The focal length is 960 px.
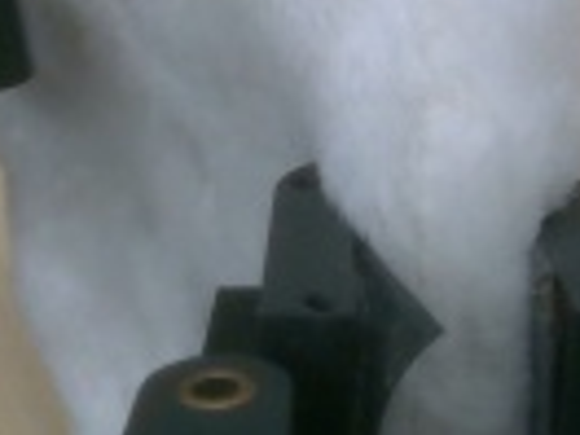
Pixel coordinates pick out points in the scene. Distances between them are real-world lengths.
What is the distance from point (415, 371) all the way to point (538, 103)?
2.7 centimetres

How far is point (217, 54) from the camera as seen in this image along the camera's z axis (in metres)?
0.108

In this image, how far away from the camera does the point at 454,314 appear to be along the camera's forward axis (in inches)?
3.29

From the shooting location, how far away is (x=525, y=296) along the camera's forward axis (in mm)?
84

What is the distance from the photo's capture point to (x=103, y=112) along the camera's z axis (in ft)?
0.478

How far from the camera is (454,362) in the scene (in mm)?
84

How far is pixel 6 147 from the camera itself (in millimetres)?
169

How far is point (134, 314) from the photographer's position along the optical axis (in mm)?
164

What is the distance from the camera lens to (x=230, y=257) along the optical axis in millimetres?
131

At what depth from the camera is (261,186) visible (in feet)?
0.379

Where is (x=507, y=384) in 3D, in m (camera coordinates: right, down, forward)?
(0.019, 0.015, 0.085)

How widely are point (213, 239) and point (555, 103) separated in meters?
0.059

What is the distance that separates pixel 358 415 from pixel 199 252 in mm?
64

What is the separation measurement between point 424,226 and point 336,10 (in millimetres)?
22

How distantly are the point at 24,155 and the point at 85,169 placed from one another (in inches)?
0.60

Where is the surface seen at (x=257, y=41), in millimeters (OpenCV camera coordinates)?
(-3, -18, 97)

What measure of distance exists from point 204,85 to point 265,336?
49 millimetres

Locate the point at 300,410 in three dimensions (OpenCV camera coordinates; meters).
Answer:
(0.001, 0.015, 0.076)
